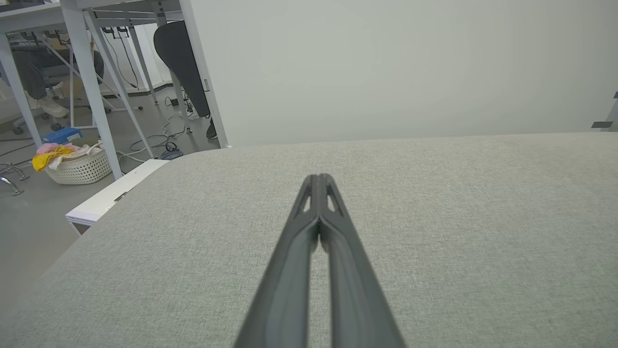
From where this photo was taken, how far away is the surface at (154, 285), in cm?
23.4 cm
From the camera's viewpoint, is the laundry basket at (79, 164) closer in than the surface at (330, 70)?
Nope
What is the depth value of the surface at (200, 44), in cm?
63.0 cm
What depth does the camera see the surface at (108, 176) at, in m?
1.195 m
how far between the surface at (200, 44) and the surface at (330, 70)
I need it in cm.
35.9 cm
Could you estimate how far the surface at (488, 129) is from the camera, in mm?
698 mm
